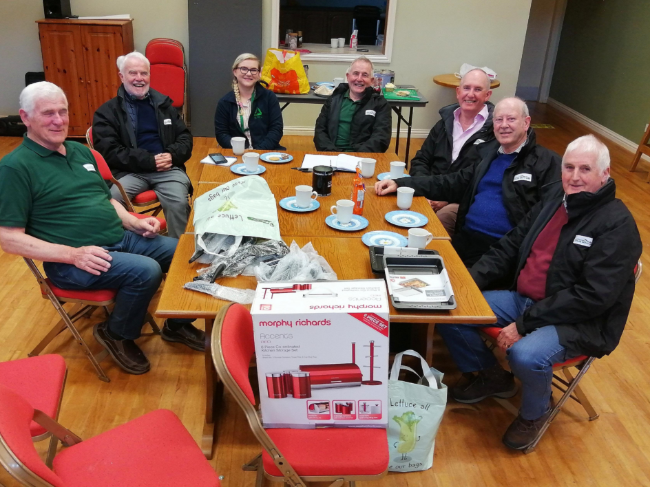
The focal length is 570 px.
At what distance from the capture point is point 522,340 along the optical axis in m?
2.21

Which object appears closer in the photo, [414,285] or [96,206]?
[414,285]

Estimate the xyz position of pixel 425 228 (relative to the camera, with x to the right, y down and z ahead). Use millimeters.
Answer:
(452, -70, 2552)

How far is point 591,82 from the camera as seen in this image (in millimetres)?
7516

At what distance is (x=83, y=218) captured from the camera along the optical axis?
2529mm

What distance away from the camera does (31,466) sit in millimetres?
1190

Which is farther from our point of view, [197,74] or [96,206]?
[197,74]

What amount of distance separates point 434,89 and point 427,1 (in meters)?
0.93

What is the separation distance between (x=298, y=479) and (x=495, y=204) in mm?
1850

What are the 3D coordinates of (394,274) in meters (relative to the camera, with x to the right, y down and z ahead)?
(0.26, 0.11, 2.10)

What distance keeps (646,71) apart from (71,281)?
636 cm

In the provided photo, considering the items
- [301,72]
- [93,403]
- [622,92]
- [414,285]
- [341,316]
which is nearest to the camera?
[341,316]

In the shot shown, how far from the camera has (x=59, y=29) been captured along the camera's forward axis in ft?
17.8

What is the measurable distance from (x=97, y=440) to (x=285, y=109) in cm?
522

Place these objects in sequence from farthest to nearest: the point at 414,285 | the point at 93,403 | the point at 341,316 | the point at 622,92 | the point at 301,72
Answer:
1. the point at 622,92
2. the point at 301,72
3. the point at 93,403
4. the point at 414,285
5. the point at 341,316

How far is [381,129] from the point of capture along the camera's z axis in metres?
4.00

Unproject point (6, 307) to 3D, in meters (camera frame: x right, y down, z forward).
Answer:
(-1.74, 0.35, 3.08)

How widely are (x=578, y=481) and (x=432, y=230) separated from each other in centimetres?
115

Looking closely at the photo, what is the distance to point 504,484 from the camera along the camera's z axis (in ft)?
7.07

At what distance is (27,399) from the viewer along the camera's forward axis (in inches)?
70.0

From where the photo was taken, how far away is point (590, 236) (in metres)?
2.17

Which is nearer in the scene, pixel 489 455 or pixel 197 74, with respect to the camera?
pixel 489 455

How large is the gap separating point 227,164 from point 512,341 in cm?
183
